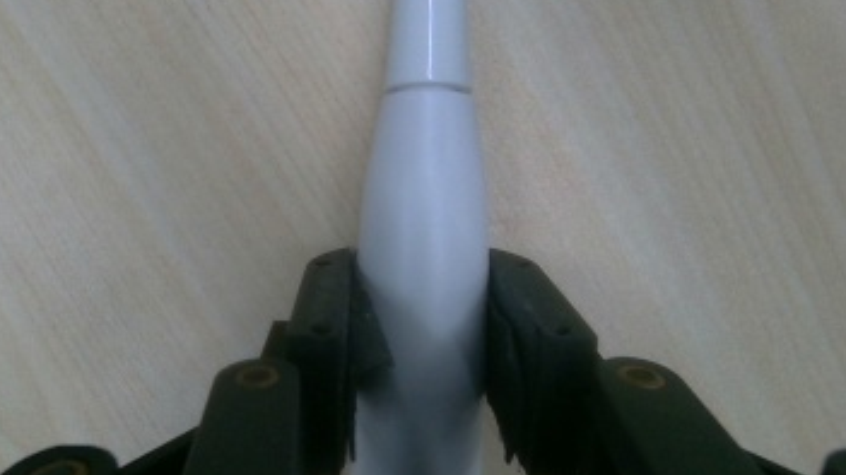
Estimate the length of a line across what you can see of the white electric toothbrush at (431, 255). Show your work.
True size ≈ 2.1 cm
Edges: (360, 254), (488, 257)
Apparent size = √((488 - 360)² + (257 - 254)²) = 128 px
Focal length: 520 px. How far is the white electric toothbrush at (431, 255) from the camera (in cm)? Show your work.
Depth = focal length · true size / apparent size = 520 · 2.1 / 128 = 8.5 cm
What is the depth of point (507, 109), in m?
0.108
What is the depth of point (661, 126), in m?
0.109
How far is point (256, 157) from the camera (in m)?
0.110
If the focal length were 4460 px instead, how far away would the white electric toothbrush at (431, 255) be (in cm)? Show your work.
Depth = focal length · true size / apparent size = 4460 · 2.1 / 128 = 73.2 cm
